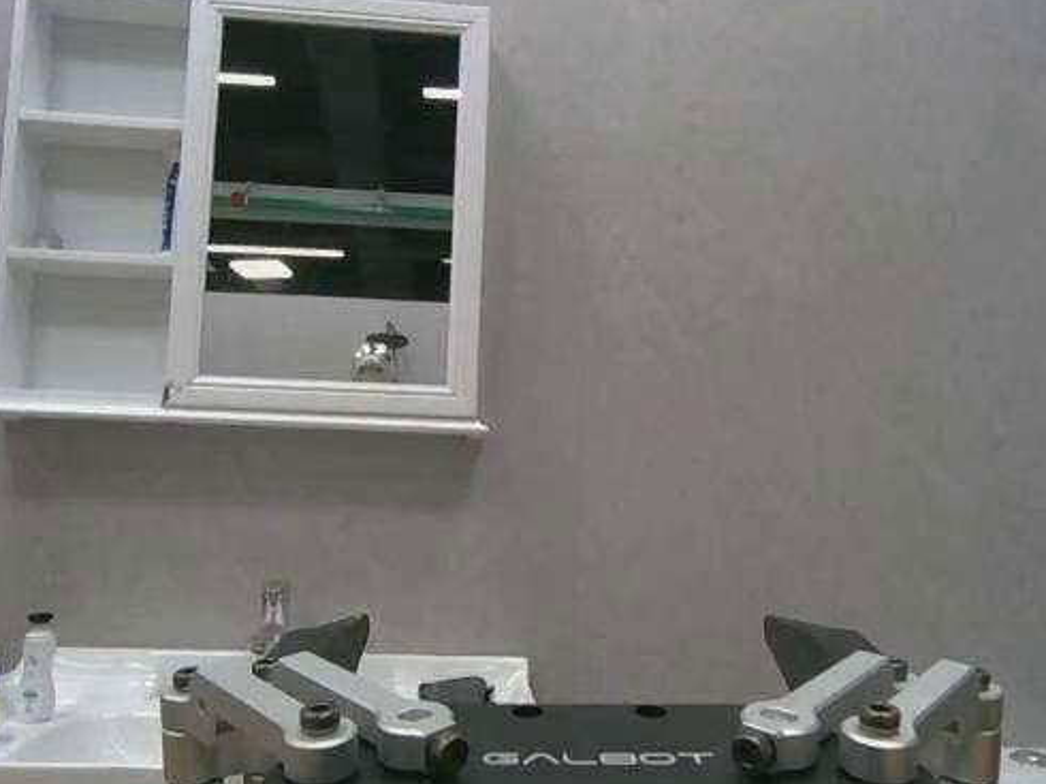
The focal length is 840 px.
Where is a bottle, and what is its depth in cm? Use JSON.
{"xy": [37, 648], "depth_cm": 110.9}
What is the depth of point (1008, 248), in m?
1.459
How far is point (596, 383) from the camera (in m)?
1.388
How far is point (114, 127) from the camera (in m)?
1.278
